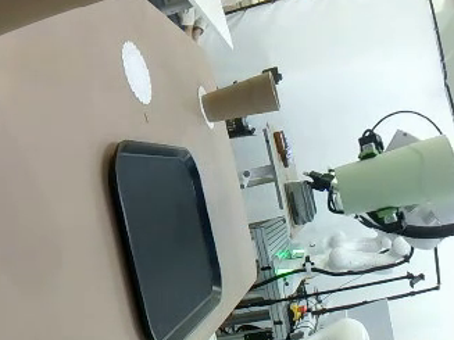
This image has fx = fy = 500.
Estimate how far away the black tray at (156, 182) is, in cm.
68.2
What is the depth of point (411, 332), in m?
2.83
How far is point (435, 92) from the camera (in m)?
2.68
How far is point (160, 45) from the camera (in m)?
0.88
